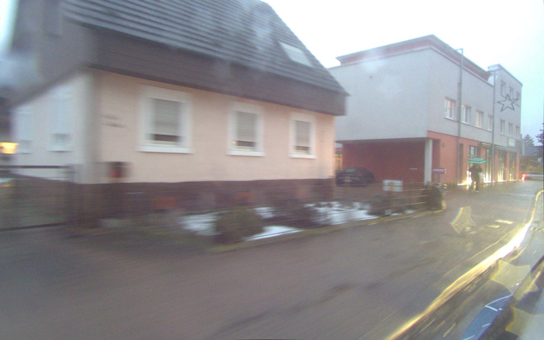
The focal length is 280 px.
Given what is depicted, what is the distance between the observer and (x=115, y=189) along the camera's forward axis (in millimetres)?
6499

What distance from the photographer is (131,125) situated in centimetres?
694

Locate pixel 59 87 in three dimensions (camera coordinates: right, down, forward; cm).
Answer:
(-563, -205, 759)

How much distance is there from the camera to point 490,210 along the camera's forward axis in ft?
31.7

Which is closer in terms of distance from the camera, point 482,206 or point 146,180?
point 146,180

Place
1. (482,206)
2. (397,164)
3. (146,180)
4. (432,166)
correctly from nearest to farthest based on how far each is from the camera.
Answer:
(146,180)
(482,206)
(432,166)
(397,164)

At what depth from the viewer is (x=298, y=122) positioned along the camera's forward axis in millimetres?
10433

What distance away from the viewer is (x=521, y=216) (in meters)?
8.80

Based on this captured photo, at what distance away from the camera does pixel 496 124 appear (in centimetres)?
2478

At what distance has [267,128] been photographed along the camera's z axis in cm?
953

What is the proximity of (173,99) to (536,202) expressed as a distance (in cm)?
1511

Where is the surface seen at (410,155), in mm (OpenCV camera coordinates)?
(10222, -752, 20254)

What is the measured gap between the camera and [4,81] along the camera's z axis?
36.7 ft

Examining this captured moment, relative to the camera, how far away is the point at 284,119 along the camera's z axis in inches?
394

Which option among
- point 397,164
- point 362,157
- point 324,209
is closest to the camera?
point 324,209

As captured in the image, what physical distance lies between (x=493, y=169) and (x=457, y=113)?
10392mm

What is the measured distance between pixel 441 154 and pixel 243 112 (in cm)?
1491

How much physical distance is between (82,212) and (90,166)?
103 cm

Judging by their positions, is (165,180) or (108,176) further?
(165,180)

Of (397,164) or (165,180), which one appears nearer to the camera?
(165,180)

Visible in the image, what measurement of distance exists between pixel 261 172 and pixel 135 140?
3972mm

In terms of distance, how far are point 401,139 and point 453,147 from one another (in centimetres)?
339

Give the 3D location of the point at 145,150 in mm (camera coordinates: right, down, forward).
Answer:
(-3128, -385, 7136)
